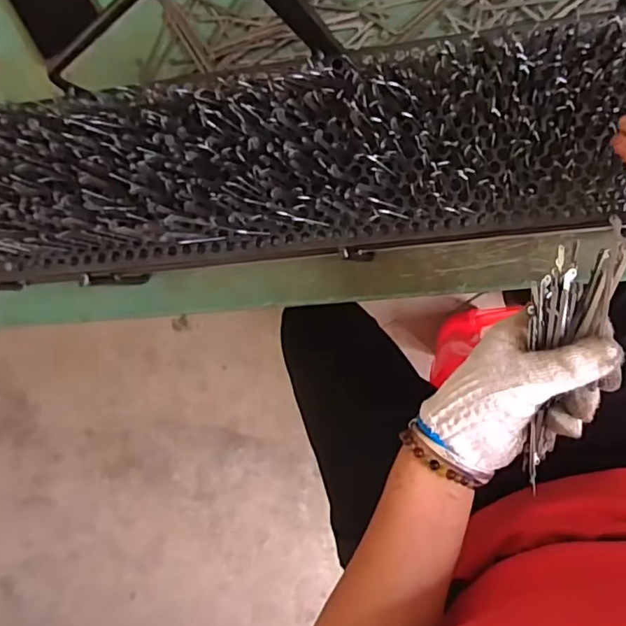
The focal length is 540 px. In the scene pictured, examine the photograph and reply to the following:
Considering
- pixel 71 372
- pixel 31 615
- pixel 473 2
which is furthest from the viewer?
pixel 31 615

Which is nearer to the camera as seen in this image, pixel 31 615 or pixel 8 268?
pixel 8 268

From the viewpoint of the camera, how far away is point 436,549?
0.340 metres

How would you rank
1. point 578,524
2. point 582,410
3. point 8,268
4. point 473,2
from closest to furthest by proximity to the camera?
1. point 582,410
2. point 578,524
3. point 473,2
4. point 8,268

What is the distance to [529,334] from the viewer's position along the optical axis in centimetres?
32.6

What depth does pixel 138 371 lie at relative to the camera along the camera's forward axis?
1.300 metres

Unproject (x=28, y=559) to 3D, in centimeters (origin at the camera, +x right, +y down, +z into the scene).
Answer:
(-61.6, 55.8, 149.9)

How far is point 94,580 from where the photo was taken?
55.20 inches

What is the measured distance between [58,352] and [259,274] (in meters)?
0.979

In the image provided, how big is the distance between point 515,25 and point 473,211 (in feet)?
0.644

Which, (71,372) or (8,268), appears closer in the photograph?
(8,268)

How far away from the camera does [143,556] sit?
1.353 metres

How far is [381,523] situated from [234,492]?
3.074 ft

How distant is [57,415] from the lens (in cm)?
140.3

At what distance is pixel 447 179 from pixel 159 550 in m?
1.213

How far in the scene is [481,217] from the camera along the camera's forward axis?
0.359 m

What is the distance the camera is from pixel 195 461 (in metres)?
1.262

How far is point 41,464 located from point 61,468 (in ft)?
0.273

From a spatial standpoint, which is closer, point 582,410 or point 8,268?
point 582,410

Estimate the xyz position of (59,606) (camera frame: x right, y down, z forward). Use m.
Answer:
(-0.529, 0.648, 1.447)

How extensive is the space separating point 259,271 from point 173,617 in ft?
3.645

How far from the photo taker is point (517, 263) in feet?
1.384

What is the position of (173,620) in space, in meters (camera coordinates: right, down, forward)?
(-0.267, 0.656, 1.335)
